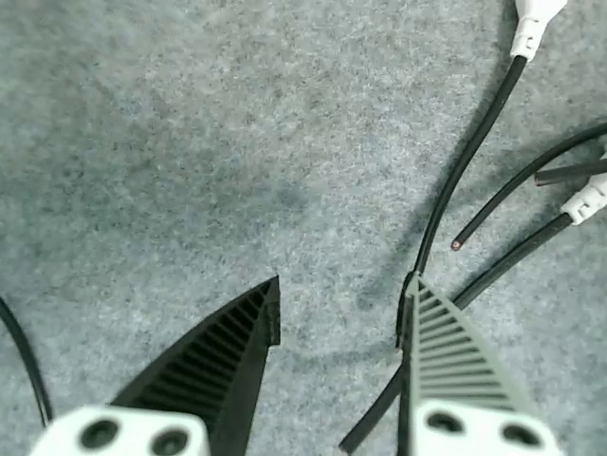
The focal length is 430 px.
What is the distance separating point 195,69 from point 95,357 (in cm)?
11.7

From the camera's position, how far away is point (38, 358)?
6.27 inches

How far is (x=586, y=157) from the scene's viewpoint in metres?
0.175

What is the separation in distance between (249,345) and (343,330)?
0.224ft

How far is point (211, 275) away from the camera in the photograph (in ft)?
0.539

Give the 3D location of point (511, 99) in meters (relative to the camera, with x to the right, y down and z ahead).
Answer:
(0.085, -0.053, 0.176)

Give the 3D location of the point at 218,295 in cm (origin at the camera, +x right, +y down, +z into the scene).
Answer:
(-3.2, 2.6, 16.4)

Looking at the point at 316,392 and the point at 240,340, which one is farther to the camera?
the point at 316,392

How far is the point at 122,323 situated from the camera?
0.530ft

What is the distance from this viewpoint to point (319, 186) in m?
0.169

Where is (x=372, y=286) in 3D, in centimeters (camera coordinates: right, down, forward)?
(2.7, 2.2, 16.6)

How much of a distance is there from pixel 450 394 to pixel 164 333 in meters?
0.114

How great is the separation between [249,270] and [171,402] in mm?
84

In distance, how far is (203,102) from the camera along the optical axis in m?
0.170

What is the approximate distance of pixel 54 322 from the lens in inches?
6.33

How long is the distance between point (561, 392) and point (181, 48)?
7.89 inches

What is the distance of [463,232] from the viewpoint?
0.495ft

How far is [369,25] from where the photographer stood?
17.5 cm

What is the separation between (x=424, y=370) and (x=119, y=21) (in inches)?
6.69

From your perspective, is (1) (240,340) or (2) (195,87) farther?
(2) (195,87)
